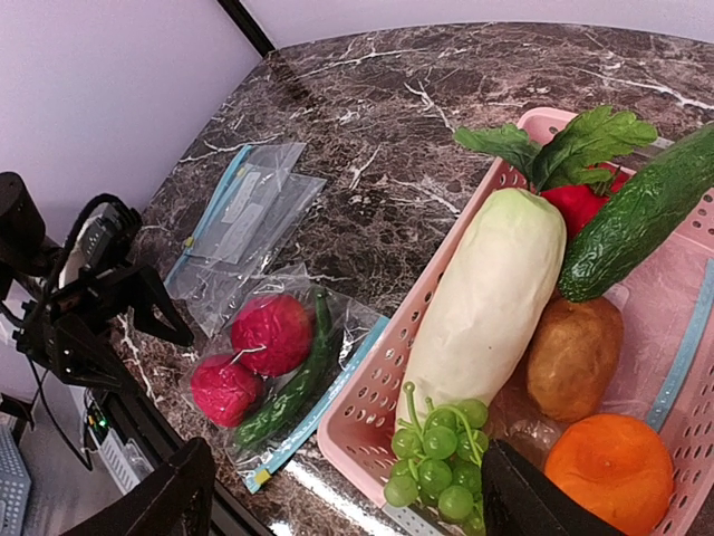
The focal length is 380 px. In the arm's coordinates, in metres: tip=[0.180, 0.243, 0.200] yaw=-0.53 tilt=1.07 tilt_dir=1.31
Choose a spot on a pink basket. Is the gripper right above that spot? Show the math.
Pink basket: pixel (355, 430)
Spot straight below the gripper: (438, 469)
Error right in the image ≈ -0.062 m
Error up in the image ≈ 0.031 m
Image right, in the arm's axes = (cos(yaw), sin(yaw)) = (cos(-0.53), sin(-0.53)) = (0.863, -0.506)
Image up, in the arm's axes = (-sin(yaw), cos(yaw)) = (0.506, 0.863)
Move = error right × image right + error up × image up = -0.062 × (0.863, -0.506) + 0.031 × (0.506, 0.863) = (-0.038, 0.058) m
New position = tip + move = (0.180, 0.243) + (-0.038, 0.058) = (0.142, 0.301) m
Length of the move = √((-0.038)² + 0.058²) = 0.069 m
Lined up (within 0.02 m)? 0.069 ≥ 0.02, so no
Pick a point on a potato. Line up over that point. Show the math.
Potato: pixel (576, 343)
Spot straight below the gripper: (438, 469)
Error right in the image ≈ 0.084 m
Error up in the image ≈ 0.060 m
Image right, in the arm's axes = (cos(yaw), sin(yaw)) = (cos(-0.53), sin(-0.53)) = (0.863, -0.506)
Image up, in the arm's axes = (-sin(yaw), cos(yaw)) = (0.506, 0.863)
Move = error right × image right + error up × image up = 0.084 × (0.863, -0.506) + 0.060 × (0.506, 0.863) = (0.103, 0.009) m
New position = tip + move = (0.180, 0.243) + (0.103, 0.009) = (0.283, 0.252) m
Length of the move = √(0.103² + 0.009²) = 0.103 m
Lined up before moving (within 0.02 m)? 0.103 ≥ 0.02, so no
